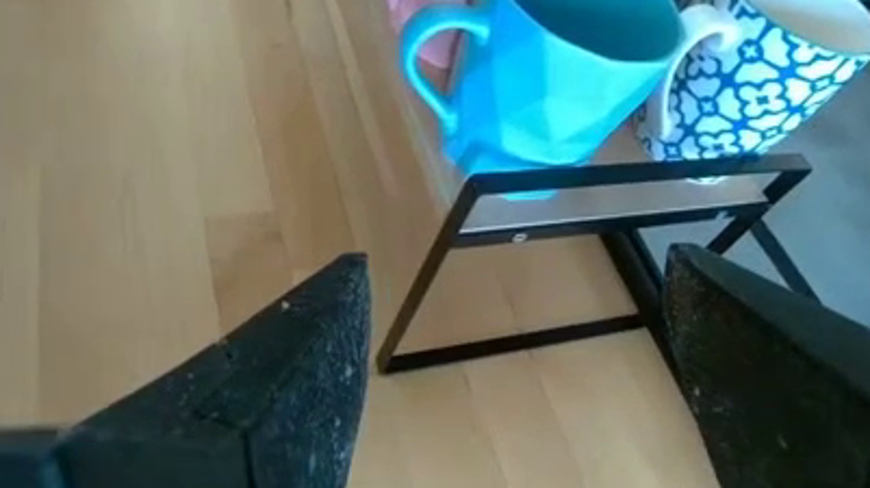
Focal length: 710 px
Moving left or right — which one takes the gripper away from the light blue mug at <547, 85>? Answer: left
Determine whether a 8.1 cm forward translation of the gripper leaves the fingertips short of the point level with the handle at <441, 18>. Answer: yes
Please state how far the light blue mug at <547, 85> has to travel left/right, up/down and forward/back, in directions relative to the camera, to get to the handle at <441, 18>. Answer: left by 4.2 cm, then up by 2.6 cm, then back by 0.1 cm
